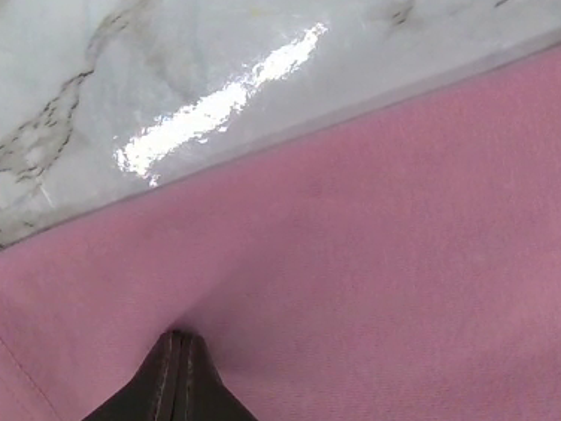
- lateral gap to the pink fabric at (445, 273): right by 5.8 cm
